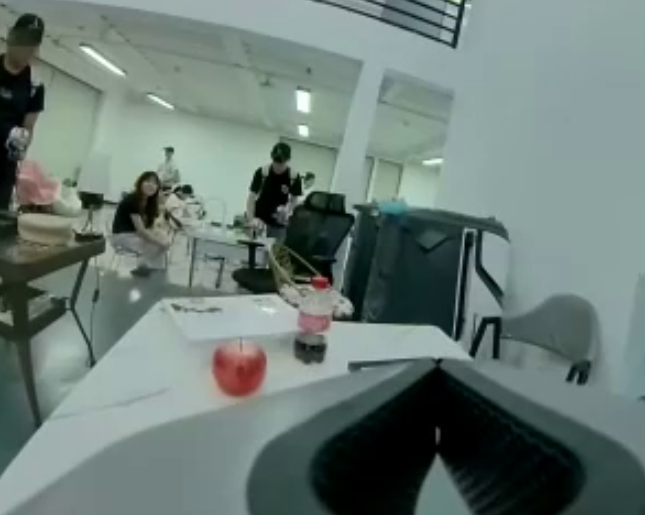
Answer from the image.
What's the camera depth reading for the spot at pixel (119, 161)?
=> 610 cm
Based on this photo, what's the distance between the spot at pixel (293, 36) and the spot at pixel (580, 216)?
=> 283 cm
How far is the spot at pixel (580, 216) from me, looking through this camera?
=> 120 cm
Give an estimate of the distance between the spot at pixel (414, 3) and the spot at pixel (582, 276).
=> 318 cm
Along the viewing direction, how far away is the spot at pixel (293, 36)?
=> 273 cm
